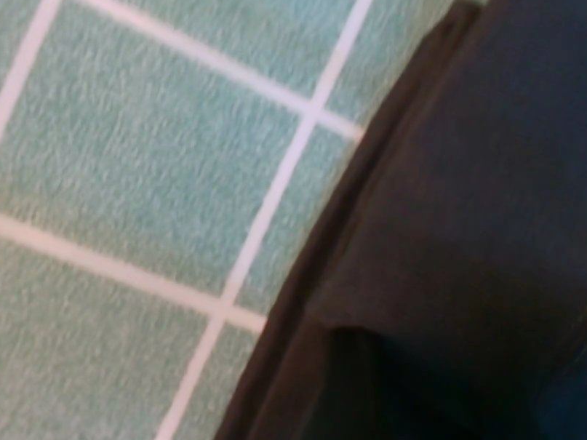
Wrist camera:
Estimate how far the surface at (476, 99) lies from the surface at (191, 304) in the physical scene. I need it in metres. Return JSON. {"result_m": 0.062}
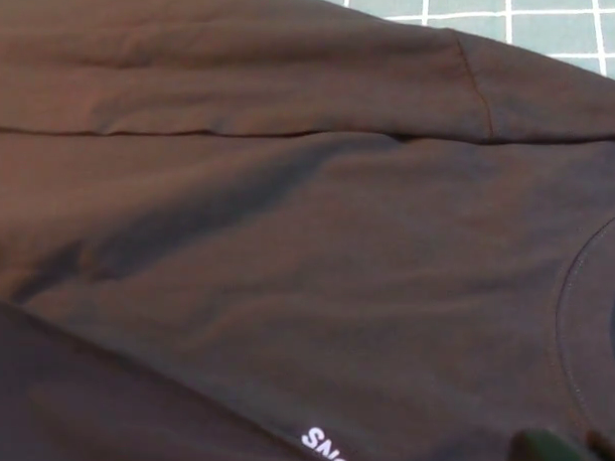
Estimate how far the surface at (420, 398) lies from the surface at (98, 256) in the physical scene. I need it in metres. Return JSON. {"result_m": 0.126}
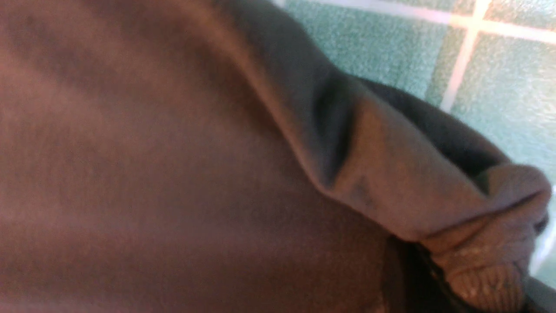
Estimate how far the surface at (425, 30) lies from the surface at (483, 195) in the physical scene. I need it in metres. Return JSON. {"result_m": 0.049}
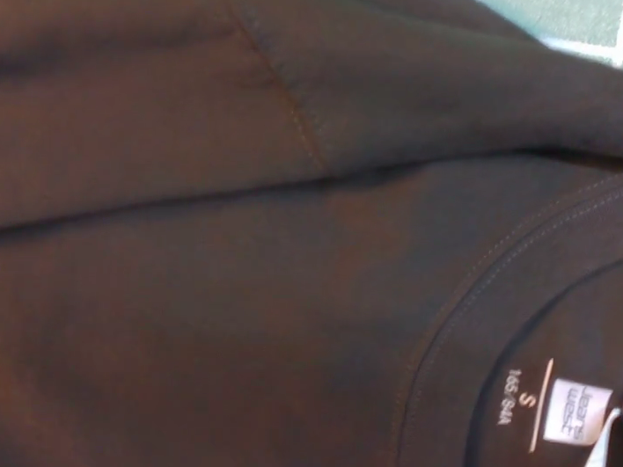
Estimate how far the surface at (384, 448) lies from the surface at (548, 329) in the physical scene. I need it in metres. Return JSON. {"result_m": 0.046}
